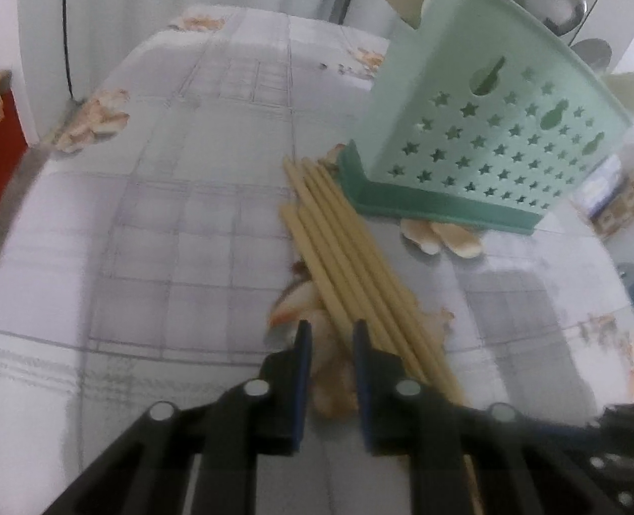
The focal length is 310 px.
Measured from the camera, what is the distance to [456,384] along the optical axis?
0.429 ft

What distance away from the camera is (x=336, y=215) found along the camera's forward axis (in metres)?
0.172

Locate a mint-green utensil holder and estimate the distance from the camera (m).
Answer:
(483, 125), 0.134 m

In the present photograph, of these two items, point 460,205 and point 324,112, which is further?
point 324,112

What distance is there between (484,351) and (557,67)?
16.1 cm

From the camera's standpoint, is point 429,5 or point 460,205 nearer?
point 429,5

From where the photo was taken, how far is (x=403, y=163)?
0.157m

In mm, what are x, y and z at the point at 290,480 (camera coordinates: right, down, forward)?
(-11, 85, 95)

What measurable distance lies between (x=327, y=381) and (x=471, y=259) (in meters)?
0.130

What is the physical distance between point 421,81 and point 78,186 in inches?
7.47

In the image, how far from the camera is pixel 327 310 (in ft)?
0.468

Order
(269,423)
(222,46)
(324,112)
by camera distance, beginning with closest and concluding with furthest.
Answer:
(269,423) → (324,112) → (222,46)

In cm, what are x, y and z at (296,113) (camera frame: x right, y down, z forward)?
(-1.7, -11.5, 23.0)

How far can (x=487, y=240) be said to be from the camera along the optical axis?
0.207 meters

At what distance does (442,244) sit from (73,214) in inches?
8.74

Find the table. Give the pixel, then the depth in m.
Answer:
(156, 236), 0.138 m

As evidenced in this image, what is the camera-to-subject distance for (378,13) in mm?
759

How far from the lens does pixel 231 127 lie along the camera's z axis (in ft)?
0.652

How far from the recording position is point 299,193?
0.176m
